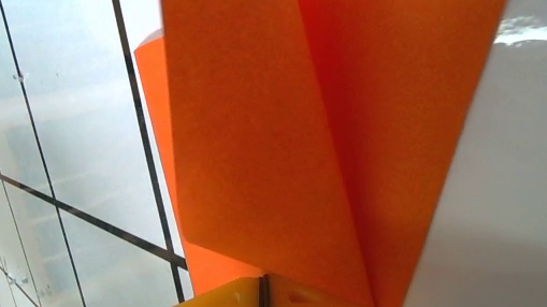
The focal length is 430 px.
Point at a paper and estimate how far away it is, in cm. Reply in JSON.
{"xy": [318, 104], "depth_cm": 6.7}
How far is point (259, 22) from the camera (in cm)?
6.2
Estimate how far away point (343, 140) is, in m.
0.07
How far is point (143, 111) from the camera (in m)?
0.11
